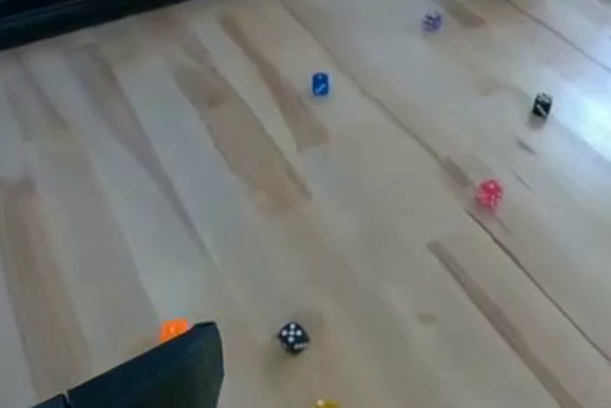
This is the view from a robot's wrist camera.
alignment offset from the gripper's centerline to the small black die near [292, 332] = Left by 2.6 inches; down by 3.8 inches.
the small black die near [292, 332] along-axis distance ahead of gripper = 7.5 inches.
